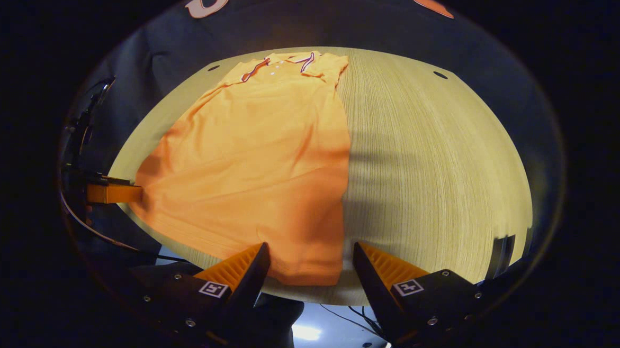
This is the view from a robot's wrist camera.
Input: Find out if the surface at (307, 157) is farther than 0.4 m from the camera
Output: No
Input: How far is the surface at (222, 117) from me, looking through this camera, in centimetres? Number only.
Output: 23.6
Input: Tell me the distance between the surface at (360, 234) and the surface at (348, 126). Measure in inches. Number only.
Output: 5.8
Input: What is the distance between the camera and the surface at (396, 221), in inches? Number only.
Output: 5.5
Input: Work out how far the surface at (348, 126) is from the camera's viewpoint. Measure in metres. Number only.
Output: 0.207
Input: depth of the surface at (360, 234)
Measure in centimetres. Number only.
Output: 13.7
